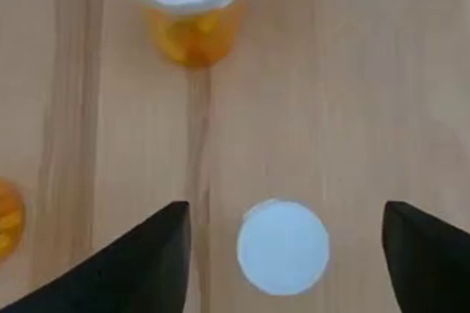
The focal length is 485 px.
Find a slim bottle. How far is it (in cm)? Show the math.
Position in the image: (284, 248)
Edge pixels: (236, 246), (330, 246)
Apparent size = 330 - 236 = 94 px
True size: about 2.6 cm
Distance = focal length * true size / apparent size = 485 * 2.6 / 94 = 13.4 cm
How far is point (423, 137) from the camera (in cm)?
20.5
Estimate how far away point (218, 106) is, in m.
0.205
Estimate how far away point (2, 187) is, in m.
0.187
